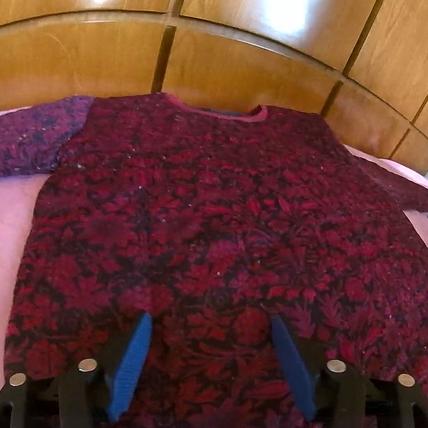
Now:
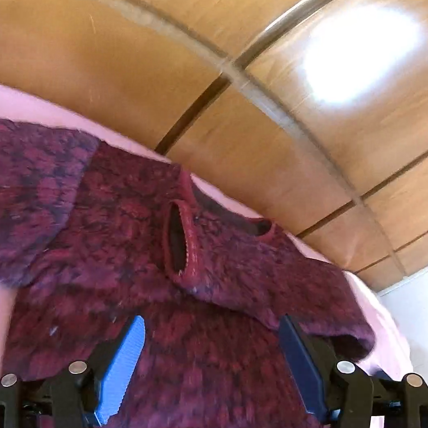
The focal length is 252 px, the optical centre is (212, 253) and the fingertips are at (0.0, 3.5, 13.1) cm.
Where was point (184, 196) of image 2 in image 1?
[174, 105]
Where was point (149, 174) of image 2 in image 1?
[139, 101]
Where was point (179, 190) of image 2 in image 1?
[167, 103]
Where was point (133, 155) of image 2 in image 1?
[123, 97]
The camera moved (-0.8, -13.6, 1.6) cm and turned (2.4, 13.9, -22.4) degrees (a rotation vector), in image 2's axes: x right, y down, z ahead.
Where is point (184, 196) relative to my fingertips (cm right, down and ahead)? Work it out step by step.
Match in image 1: (174, 105)
Lens distortion: too large to triangulate
Depth by eye ≈ 26.6 cm
Right of the camera = (x − centre x) × depth / focal length = (184 − 212) × 26.6 / 252 = -3.0 cm
Down from the camera = (y − centre y) × depth / focal length = (196 − 253) × 26.6 / 252 = -6.0 cm
Offset = (right, down, depth) − fingertips = (-3.0, -6.0, 26.6) − (0.0, 3.5, 13.1) = (-3.0, -9.5, 13.5) cm
Is that point where the fingertips would close? no
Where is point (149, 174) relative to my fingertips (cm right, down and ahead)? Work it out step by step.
Match in image 1: (139, 101)
Lens distortion: too large to triangulate
Depth by eye ≈ 25.5 cm
Right of the camera ≈ -6.8 cm
Down from the camera ≈ -8.5 cm
Offset = (right, down, depth) − fingertips = (-6.8, -8.5, 25.5) − (0.0, 3.5, 13.1) = (-6.8, -12.0, 12.4) cm
Is that point where the fingertips would close? no
